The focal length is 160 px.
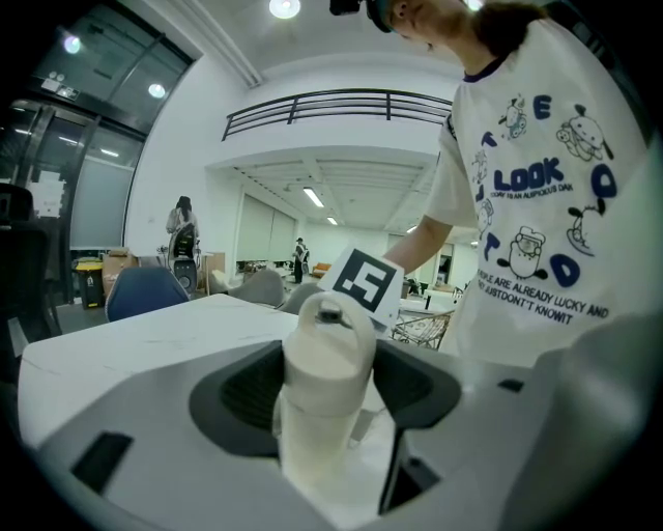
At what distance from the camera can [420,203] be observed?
3.59m

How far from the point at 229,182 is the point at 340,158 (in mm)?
2474

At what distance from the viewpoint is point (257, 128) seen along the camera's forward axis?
2.04 meters

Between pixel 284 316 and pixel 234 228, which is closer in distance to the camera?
pixel 284 316

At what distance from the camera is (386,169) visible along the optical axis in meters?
2.48

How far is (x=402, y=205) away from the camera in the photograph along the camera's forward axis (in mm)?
3696

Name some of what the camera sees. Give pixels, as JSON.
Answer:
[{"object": "cream bottle", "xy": [324, 358]}]

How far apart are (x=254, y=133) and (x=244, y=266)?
10.331 ft

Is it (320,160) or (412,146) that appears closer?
(412,146)

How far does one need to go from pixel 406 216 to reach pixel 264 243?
185.76 inches

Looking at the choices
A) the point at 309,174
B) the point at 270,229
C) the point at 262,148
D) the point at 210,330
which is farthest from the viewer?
the point at 270,229

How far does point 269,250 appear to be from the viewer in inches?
201.45

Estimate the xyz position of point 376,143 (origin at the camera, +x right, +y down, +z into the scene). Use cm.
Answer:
(61.2, -156.9, 165.7)

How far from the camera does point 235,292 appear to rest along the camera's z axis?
1.08 meters

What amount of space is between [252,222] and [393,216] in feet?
13.94

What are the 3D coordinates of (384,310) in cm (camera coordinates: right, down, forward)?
(5.6, 4.5, 14.9)

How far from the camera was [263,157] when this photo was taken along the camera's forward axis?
2.11 metres

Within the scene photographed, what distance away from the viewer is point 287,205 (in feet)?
17.28
